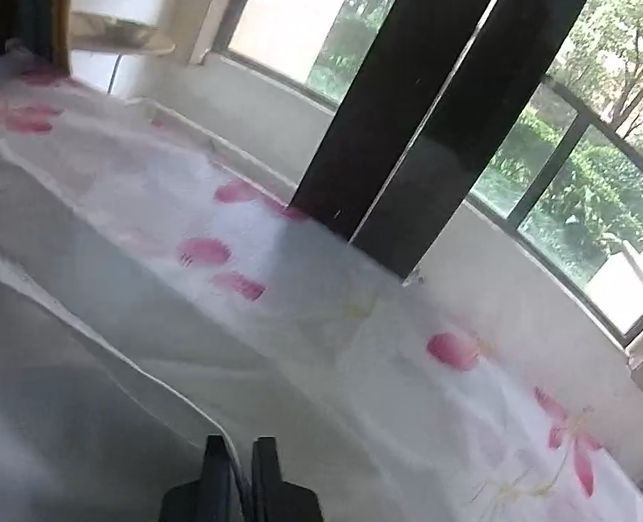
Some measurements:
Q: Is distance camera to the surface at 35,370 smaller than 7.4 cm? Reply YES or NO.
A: NO
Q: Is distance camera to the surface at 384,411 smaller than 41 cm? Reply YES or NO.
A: YES
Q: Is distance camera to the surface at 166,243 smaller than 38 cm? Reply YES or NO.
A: YES
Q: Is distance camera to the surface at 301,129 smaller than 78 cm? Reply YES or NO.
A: NO
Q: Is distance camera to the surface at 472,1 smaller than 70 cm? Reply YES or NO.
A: YES
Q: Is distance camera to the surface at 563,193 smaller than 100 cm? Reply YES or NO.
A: NO
